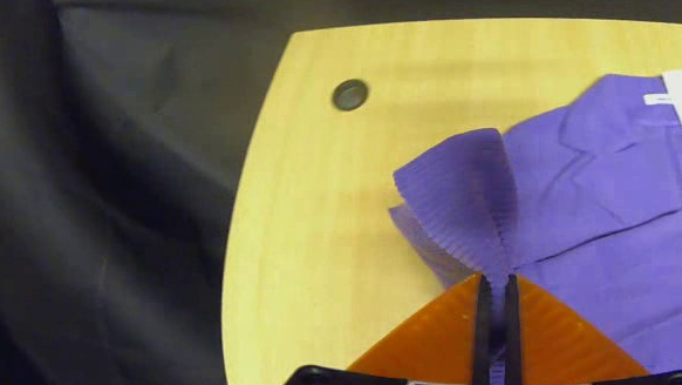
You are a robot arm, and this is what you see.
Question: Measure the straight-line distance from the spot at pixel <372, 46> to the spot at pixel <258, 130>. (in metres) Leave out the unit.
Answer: 0.228

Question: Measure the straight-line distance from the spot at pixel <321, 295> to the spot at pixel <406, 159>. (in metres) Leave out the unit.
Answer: 0.216

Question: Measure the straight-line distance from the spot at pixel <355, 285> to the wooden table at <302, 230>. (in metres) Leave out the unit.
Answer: 0.103

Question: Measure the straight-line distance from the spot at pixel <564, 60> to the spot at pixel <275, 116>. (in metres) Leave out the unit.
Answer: 0.434

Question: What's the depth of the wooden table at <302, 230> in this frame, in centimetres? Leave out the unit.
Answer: 47.9

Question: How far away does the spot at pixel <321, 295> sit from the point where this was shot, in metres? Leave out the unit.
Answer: 0.441

